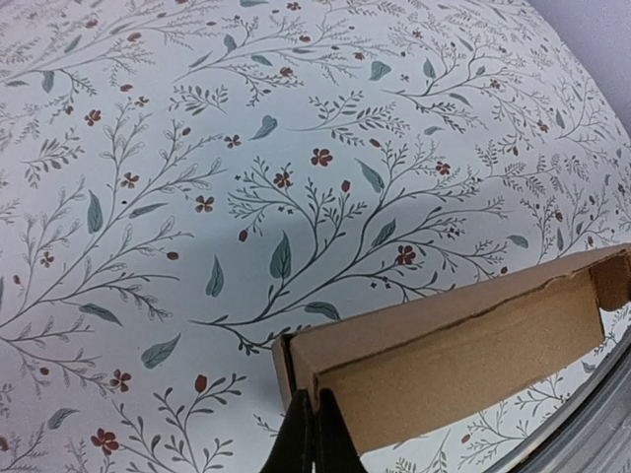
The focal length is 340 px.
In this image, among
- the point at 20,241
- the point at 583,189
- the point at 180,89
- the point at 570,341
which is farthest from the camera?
the point at 583,189

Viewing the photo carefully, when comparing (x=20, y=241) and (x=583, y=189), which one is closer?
(x=20, y=241)

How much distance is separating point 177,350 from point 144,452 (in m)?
0.076

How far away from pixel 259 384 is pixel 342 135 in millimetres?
194

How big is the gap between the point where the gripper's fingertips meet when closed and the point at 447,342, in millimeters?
62

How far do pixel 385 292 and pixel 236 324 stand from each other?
4.03 inches

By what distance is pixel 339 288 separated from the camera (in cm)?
22.1

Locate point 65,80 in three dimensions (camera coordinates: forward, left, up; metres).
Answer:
(0.242, 0.238, 0.146)

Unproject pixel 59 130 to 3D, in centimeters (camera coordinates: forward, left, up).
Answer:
(22.5, 21.8, 8.7)

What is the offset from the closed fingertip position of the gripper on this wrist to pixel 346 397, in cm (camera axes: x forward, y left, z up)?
(1.8, -1.2, -0.7)

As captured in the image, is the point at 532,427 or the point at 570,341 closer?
the point at 570,341

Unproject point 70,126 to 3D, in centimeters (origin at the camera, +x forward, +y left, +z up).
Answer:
(22.8, 20.7, 9.0)

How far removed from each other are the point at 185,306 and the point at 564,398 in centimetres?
32.3

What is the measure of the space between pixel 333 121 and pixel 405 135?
0.063m

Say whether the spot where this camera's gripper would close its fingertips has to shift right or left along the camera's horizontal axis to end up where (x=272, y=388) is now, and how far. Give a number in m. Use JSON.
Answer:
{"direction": "left", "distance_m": 0.025}

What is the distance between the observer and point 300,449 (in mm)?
63

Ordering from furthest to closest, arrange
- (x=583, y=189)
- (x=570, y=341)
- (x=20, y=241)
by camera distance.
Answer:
(x=583, y=189), (x=20, y=241), (x=570, y=341)

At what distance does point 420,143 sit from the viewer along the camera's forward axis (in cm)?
27.2

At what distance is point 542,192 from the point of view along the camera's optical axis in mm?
282

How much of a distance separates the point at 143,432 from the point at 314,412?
161mm

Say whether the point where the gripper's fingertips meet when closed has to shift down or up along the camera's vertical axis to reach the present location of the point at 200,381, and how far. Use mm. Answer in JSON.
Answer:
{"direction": "down", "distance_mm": 41}

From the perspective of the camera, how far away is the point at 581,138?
0.330 meters

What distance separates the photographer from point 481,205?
0.861 ft

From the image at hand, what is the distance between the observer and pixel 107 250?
20.3 cm

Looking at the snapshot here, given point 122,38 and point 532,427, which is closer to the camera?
point 532,427

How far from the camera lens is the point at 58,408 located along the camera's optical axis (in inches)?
6.36

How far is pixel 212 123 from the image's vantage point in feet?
0.810
